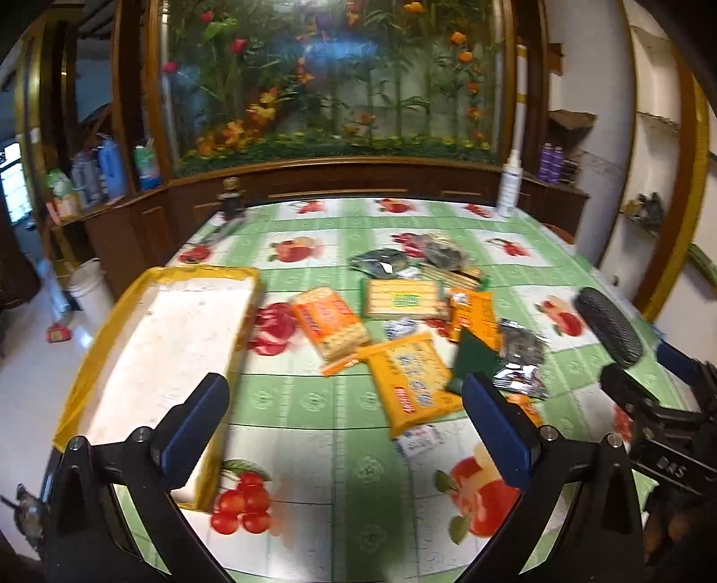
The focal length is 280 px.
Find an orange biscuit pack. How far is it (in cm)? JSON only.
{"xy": [329, 325], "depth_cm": 28.8}
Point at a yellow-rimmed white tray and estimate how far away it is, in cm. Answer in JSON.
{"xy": [111, 358], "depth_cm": 24.3}
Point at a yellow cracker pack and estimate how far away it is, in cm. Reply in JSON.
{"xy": [414, 383], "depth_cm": 22.9}
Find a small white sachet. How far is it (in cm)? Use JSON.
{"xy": [417, 439], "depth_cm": 19.2}
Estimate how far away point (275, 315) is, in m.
0.332
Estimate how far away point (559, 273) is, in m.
0.398
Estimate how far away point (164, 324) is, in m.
0.312
